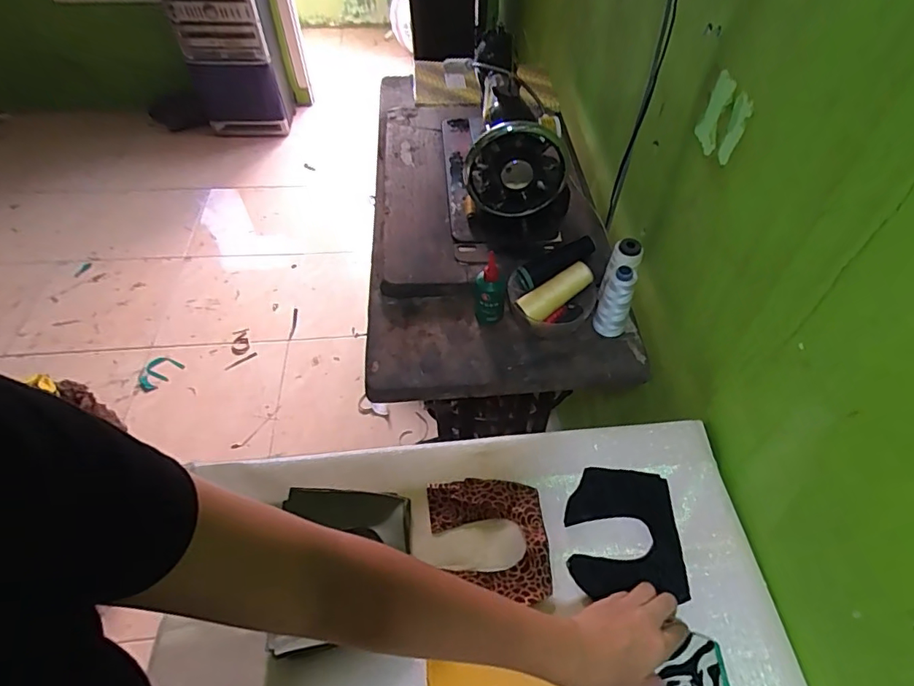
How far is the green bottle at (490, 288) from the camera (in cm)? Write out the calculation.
Edge pixels: (489, 252), (490, 324)
Physical size ≈ 10.0 cm
Apparent size = √((490 − 489)² + (324 − 252)²) = 72 px
Focal length ≈ 520 px
Depth = focal length × physical size ÷ apparent size = 520 × 10.0 ÷ 72 = 72.2 cm
